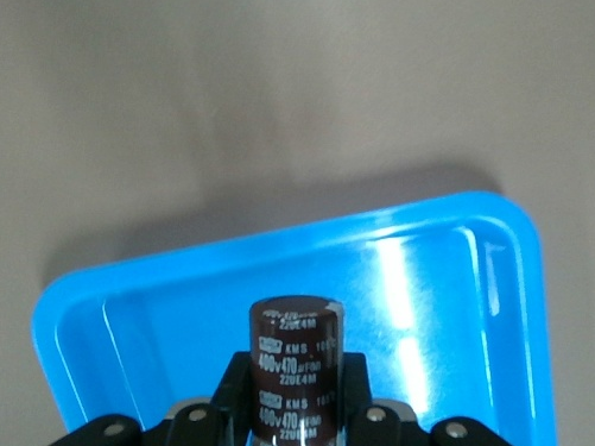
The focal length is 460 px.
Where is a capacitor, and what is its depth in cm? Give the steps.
Location: (297, 352)
Edge pixels: (253, 382), (340, 382)
Size in pixels = 340 - 253 = 87 px
Real size ≈ 2.5 cm
Depth = focal length × real size / size in pixels = 460 × 2.5 / 87 = 13.2 cm
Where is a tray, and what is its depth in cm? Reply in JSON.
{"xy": [435, 278], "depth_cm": 26.3}
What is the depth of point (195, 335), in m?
0.265
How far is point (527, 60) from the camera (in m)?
0.239
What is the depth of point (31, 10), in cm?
22.3
